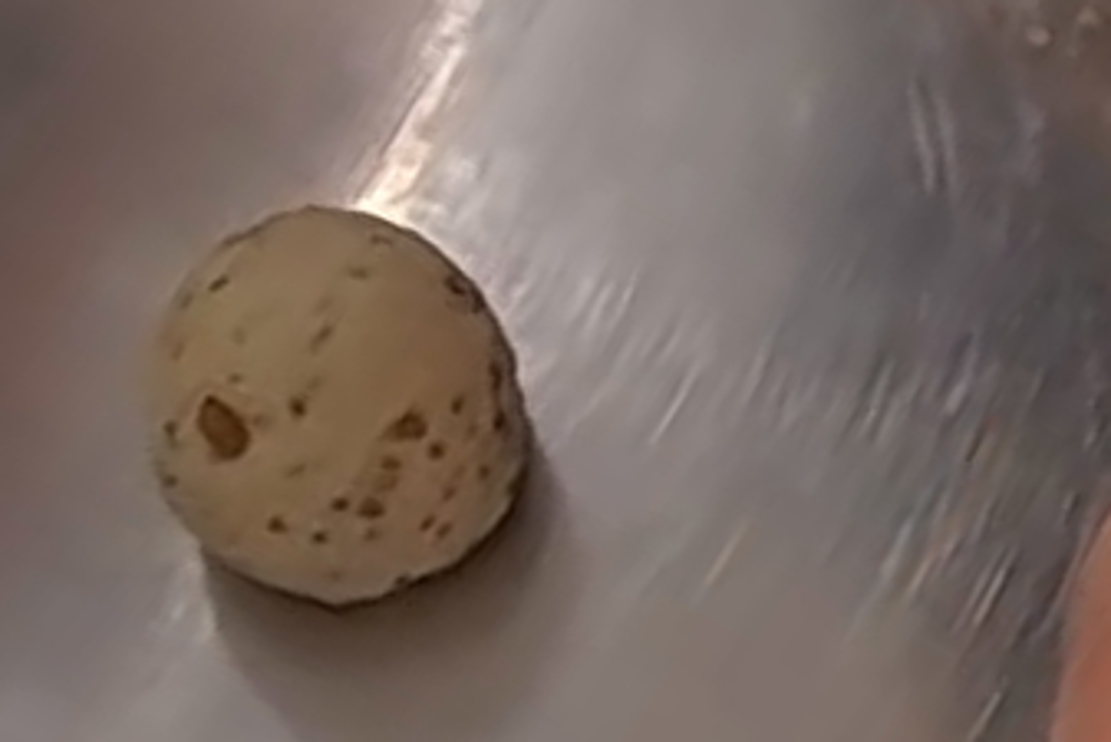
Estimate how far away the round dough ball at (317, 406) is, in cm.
29.3
